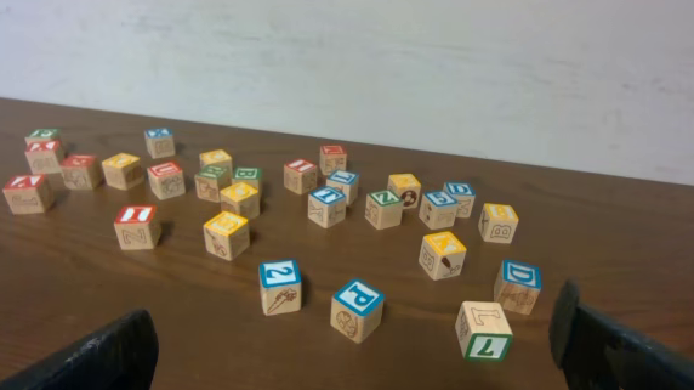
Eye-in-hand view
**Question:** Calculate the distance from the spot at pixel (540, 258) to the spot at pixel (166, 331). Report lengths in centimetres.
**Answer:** 35.5 centimetres

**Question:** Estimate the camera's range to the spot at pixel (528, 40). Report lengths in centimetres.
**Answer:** 51.8 centimetres

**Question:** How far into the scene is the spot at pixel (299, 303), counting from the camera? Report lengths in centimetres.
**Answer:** 31.6 centimetres

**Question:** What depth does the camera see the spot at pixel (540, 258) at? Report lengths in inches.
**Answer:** 15.8 inches

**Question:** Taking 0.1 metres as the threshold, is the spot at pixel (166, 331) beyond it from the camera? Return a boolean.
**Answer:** true

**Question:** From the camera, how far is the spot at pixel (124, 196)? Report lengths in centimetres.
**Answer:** 44.8 centimetres

